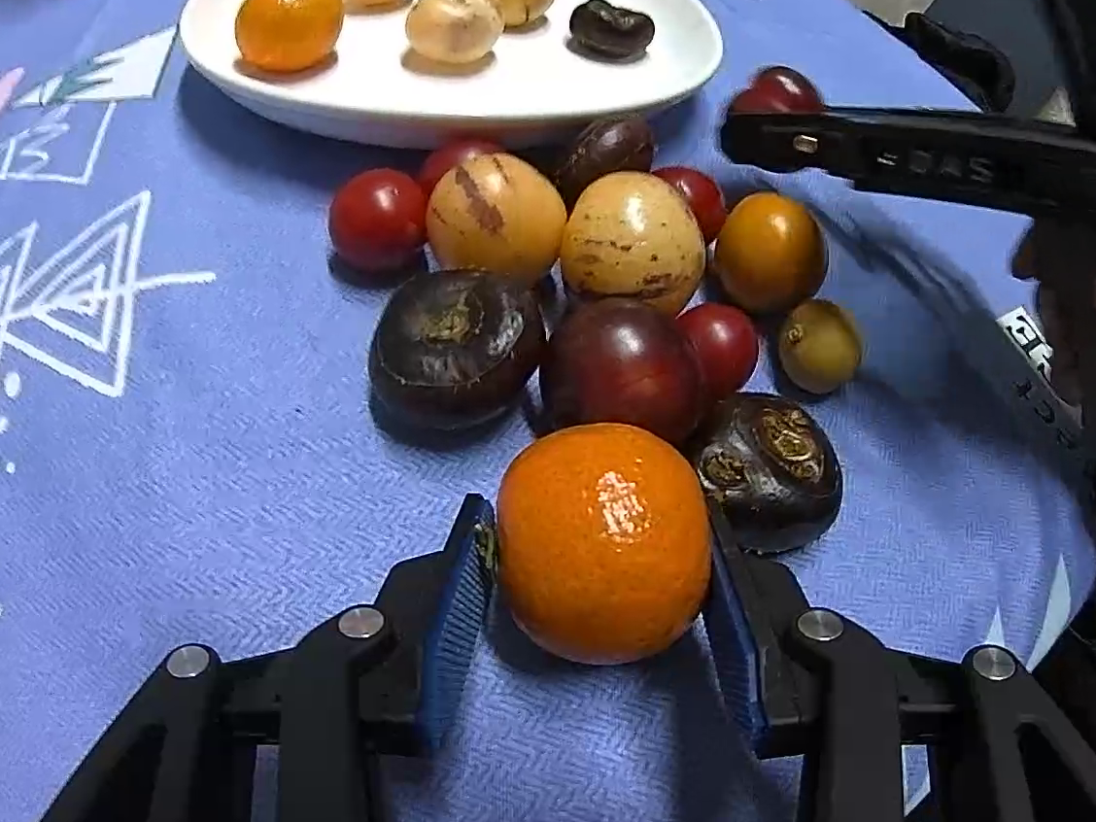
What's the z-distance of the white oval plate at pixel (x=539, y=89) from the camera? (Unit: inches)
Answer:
9.4
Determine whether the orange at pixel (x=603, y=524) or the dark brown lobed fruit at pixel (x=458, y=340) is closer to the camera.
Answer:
orange
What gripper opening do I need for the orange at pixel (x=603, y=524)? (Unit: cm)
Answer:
3.6
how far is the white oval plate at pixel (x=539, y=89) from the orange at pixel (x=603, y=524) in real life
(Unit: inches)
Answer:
8.1
